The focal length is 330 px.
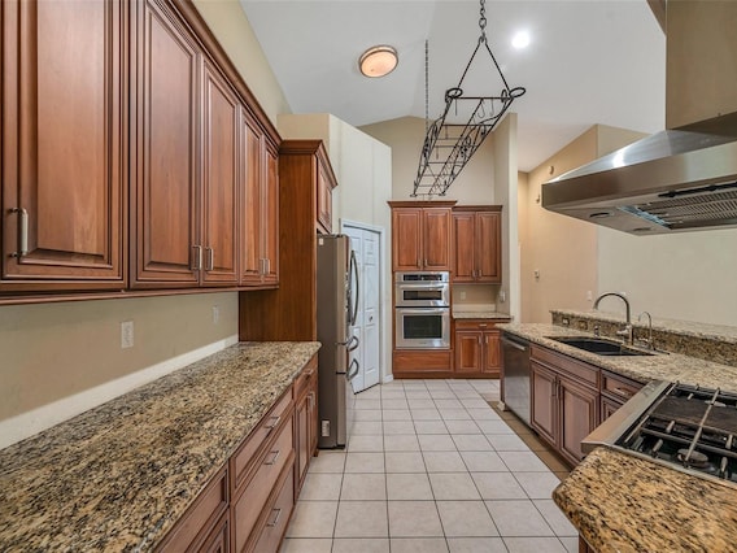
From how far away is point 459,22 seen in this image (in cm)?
341

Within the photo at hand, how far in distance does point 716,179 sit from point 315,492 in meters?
2.62

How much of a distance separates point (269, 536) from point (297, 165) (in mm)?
2361

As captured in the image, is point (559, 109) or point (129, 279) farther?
point (559, 109)

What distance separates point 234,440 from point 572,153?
558 cm

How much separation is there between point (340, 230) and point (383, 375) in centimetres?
210

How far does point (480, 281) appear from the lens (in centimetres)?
513

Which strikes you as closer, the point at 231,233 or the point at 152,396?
the point at 152,396

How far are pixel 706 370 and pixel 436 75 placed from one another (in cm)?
411

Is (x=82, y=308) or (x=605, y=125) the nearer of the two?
(x=82, y=308)

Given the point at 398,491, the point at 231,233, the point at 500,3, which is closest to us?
the point at 231,233

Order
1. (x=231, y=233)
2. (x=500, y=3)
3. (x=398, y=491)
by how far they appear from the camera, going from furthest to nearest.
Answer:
1. (x=500, y=3)
2. (x=398, y=491)
3. (x=231, y=233)

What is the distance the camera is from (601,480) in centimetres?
82

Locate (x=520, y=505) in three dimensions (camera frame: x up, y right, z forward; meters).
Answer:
(-1.44, 0.96, 2.08)

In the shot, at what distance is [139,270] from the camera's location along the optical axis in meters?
1.09

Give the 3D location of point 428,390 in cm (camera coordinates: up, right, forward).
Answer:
(-148, 79, 435)

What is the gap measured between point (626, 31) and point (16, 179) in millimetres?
4405

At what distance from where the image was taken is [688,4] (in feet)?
5.25

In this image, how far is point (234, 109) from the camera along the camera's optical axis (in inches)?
71.7

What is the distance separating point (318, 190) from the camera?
282cm

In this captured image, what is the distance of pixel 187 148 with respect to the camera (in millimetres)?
1372

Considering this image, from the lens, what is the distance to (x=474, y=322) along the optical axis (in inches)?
187

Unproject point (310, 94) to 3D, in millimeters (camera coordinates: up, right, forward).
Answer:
(2191, -690, 4017)
